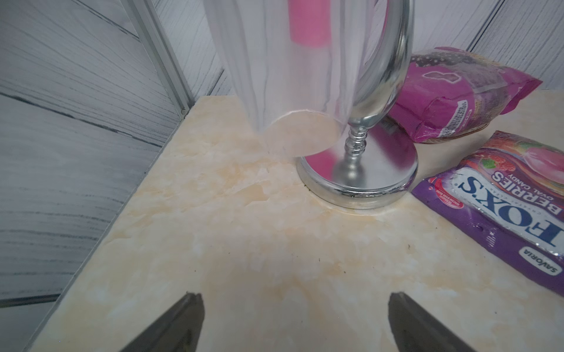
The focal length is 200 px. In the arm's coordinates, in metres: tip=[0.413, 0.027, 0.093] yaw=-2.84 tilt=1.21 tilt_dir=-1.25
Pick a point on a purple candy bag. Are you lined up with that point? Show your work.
Purple candy bag: pixel (459, 89)
Going straight down, the gripper lands at: (292, 324)
Offset right in the picture ≈ 0.197 m
Offset up in the picture ≈ 0.196 m
Picture right, in the arm's axes = (cos(yaw), sin(yaw)) = (cos(-2.84), sin(-2.84)) = (-0.955, -0.297)
Picture up, in the arm's axes = (-sin(yaw), cos(yaw)) = (0.297, -0.955)
Move = offset right × picture right + offset up × picture up = 0.197 × (-0.955, -0.297) + 0.196 × (0.297, -0.955) = (-0.130, -0.246) m
Goal = tip + move = (0.413, 0.027) + (-0.130, -0.246) = (0.283, -0.219) m
Length of the move = √((-0.130)² + (-0.246)²) = 0.278 m
Lined up (within 0.02 m)? 0.278 ≥ 0.02, so no
